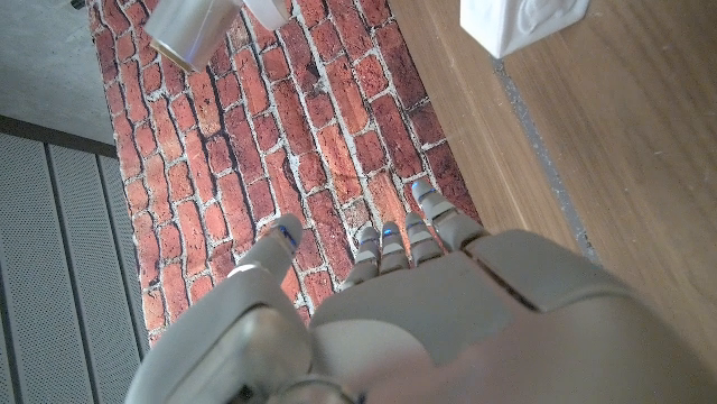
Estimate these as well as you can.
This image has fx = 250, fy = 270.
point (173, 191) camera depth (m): 0.66
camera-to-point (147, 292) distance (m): 0.63
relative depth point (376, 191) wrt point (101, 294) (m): -0.61
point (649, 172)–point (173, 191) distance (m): 0.83
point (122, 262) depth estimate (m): 1.30
